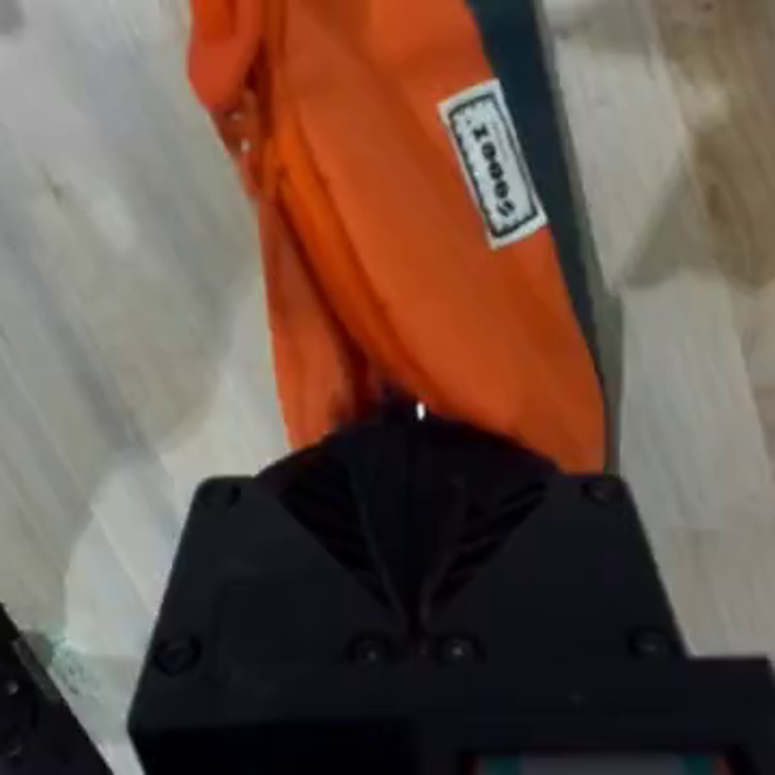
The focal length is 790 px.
1. Okay, and how long is the small white label (inches)?
1.6in.
2. I'd like the distance from the camera to the small white label. (Unit: inches)
8.0in.
